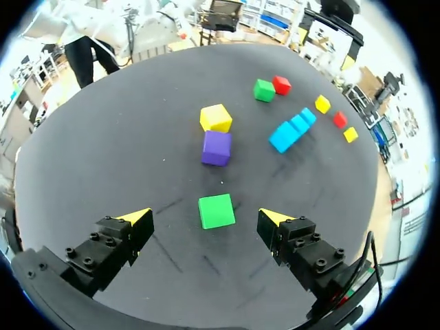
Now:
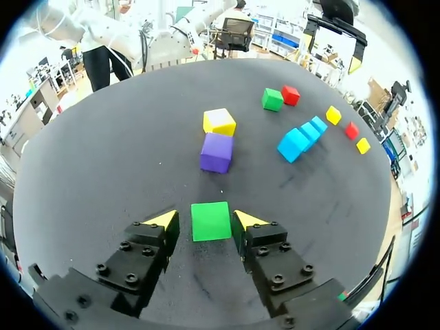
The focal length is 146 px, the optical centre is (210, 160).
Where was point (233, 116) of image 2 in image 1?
[229, 112]
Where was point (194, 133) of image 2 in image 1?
[190, 127]
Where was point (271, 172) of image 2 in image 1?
[264, 163]
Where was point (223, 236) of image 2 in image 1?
[229, 224]
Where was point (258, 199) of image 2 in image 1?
[253, 188]
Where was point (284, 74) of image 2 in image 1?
[274, 61]
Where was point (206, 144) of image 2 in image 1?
[207, 142]
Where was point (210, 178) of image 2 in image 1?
[211, 171]
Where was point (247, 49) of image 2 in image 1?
[234, 30]
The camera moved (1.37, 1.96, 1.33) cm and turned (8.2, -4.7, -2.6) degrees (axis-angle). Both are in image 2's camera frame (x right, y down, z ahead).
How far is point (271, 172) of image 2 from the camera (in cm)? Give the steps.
In image 1: (264, 163)
Lens distortion: small
Corrected for the turn = (264, 163) rotated by (-8.2, 4.7, 2.6) degrees = (278, 187)
Shift in y = 187 − 172 = 15 px
Pixels from centre = 187 − 160 = 27 px
Depth = (focal length × move down − pixels from centre × move ahead) ÷ shift = (146 × 1.96 − 27 × 1.33) ÷ 15 = (286.16 − 35.91) ÷ 15 = 250.25 ÷ 15 = 16.7 cm
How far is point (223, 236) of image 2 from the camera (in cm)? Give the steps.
In image 1: (229, 224)
Lens distortion: too large to triangulate
Depth ≈ 9.8 cm
